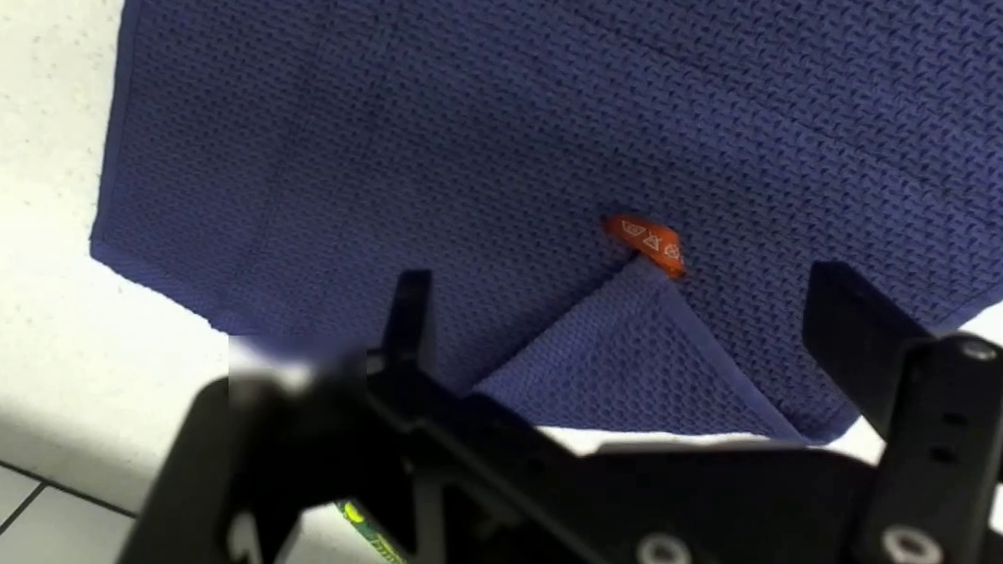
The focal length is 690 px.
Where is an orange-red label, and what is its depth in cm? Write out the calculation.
Position in the image: (647, 244)
Edge pixels: (613, 214), (684, 263)
Size in pixels = sqrt((684 - 613)**2 + (263 - 214)**2) = 86 px
Actual size ~ 3.3 cm
Distance from the camera = focal length * actual size / size in pixels = 690 * 3.3 / 86 = 26.5 cm
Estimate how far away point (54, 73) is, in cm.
30.4
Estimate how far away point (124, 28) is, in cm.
27.9
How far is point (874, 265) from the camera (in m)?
0.250
